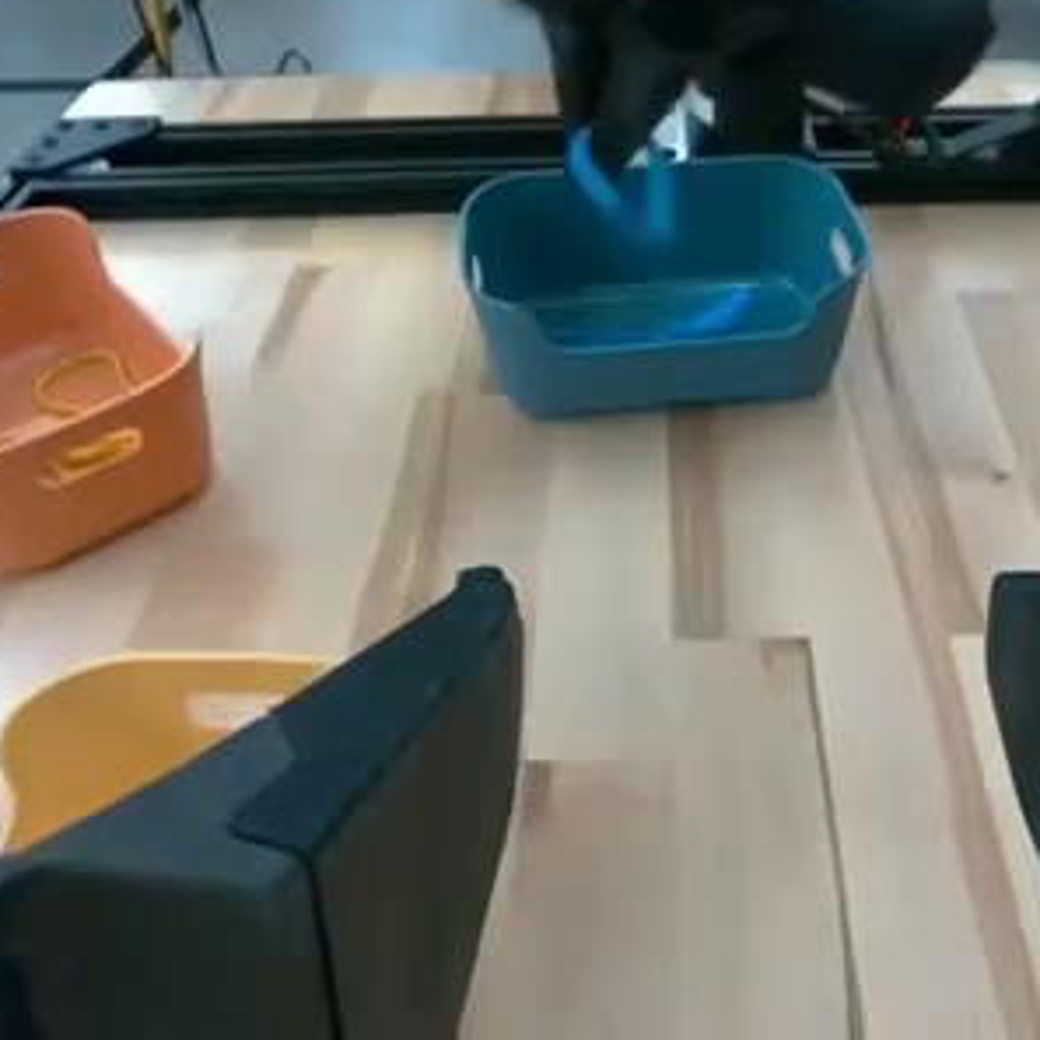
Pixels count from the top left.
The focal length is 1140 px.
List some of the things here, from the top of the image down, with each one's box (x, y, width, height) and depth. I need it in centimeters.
- teal plastic basket: [459, 158, 409, 259]; 50.3 cm
- yellow rubber band: [39, 427, 105, 63]; 36.5 cm

